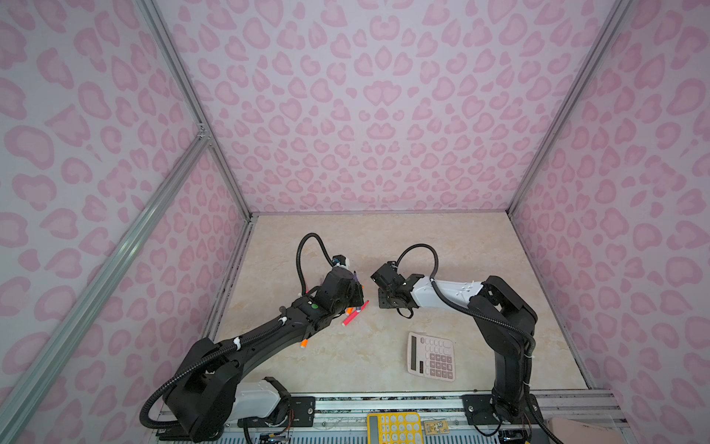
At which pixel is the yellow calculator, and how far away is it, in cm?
(395, 426), 71.5 cm
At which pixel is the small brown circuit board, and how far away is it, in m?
(431, 426), 0.715 m
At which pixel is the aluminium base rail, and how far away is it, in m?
(392, 419), 0.722 m
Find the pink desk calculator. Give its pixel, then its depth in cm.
(429, 356), 82.3 cm
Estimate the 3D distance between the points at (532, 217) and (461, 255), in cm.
34.9
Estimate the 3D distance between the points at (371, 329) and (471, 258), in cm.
48.6
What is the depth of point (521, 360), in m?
0.544
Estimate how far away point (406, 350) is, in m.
0.815
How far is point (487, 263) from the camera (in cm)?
106.6
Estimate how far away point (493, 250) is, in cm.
110.3
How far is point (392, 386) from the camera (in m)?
0.794
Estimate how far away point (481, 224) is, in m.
1.196
